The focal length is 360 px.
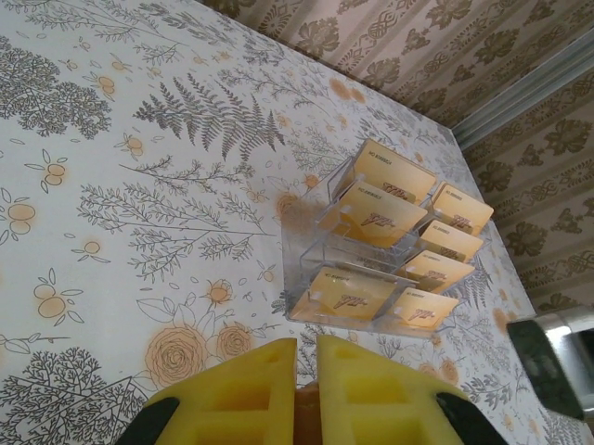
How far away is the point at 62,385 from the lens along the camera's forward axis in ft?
0.62

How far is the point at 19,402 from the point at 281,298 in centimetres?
17.7

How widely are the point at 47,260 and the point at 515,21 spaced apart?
0.68m

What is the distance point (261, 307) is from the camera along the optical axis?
286 mm

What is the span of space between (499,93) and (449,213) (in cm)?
50.0

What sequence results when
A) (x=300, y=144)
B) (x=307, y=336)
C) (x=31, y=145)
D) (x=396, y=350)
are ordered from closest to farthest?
(x=31, y=145) → (x=307, y=336) → (x=396, y=350) → (x=300, y=144)

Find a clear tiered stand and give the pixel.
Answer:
[299,243]

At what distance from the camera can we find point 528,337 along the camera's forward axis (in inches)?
6.49

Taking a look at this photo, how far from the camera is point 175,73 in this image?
344 mm

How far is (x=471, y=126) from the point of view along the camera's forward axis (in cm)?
74.9

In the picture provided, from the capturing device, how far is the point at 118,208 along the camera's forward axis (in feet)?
0.82

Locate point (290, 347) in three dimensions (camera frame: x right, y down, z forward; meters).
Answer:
(-0.002, 0.029, 0.085)

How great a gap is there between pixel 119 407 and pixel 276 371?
17.6cm

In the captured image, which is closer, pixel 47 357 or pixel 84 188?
pixel 47 357

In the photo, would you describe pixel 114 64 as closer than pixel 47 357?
No

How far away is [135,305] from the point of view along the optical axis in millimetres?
230

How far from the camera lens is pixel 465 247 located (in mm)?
362

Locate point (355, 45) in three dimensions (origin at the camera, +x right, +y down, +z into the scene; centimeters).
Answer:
(8.2, -26.6, 53.9)
